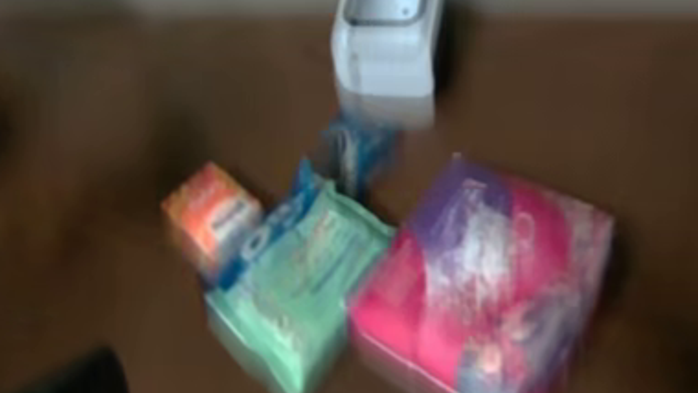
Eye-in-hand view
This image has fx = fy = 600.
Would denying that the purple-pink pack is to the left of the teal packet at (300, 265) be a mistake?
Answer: No.
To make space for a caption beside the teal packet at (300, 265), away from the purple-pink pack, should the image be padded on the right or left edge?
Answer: Left.
